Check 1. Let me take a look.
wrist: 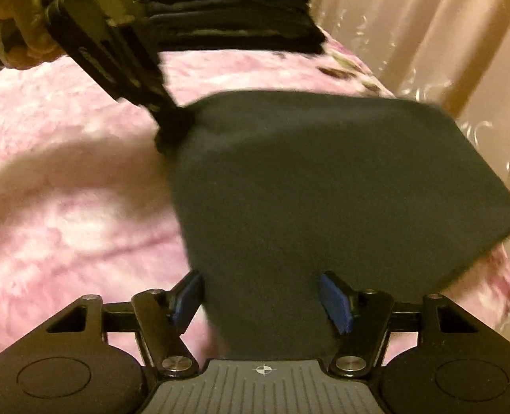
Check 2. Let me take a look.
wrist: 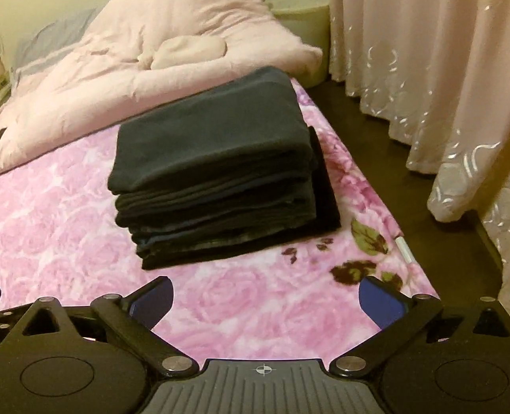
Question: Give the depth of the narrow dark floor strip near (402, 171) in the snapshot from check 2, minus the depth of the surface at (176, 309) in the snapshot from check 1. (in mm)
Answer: 1118

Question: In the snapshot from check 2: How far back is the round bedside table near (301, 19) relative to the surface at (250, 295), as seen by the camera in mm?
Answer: 904

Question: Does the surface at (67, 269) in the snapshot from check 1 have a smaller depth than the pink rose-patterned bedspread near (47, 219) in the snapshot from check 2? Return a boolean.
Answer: True

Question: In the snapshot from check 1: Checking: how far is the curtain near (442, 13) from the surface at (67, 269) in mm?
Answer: 1169

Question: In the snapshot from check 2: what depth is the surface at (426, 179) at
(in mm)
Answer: 1158

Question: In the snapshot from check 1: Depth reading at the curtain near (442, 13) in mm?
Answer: 696

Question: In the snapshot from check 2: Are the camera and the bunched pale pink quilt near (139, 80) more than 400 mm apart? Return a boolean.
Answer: True

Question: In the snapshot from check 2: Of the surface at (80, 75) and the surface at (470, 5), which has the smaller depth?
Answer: surface at (470, 5)

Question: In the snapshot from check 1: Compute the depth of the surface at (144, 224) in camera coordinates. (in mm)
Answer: 254

